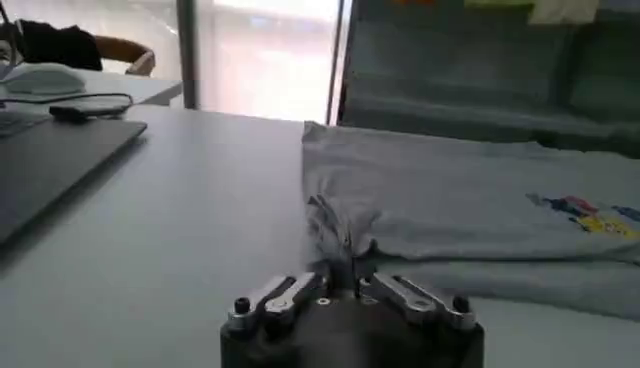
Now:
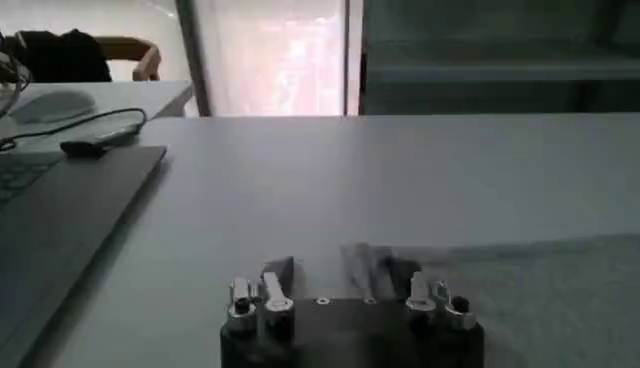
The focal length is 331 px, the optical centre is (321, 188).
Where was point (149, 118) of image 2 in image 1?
[135, 103]
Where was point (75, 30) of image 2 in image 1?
[75, 26]
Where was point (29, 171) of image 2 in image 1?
[15, 125]
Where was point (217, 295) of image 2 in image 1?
[171, 231]
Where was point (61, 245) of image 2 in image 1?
[39, 179]
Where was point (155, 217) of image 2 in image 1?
[127, 174]
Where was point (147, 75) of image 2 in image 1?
[139, 73]
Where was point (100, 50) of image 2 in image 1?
[97, 48]
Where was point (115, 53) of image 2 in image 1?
[111, 53]
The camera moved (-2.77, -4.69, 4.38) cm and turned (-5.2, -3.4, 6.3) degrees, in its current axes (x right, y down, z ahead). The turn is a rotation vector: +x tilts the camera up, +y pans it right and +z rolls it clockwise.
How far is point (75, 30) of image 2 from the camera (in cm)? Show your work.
Same point in image 1: (75, 26)
Lens distortion: small
Without the rotation = (75, 26) rotated by (5.2, 3.4, -6.3) degrees = (76, 23)
Disparity in y = 23 - 30 = -7 px, too small to triangulate
Estimated depth ~ 129.6 cm
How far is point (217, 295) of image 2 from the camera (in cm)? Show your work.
Same point in image 1: (171, 231)
Lens distortion: small
Without the rotation = (171, 231) rotated by (5.2, 3.4, -6.3) degrees = (199, 215)
Disparity in y = 215 - 295 = -80 px
Pixels from centre = 215 - 188 = 27 px
Depth = (focal length * move down - pixels from centre * move ahead) / disparity = (331 * (-4.69) - 27 * 4.38) / (-80) = (-1552.39 - 118.26) / (-80) = -1670.65 / (-80) = 20.9 cm
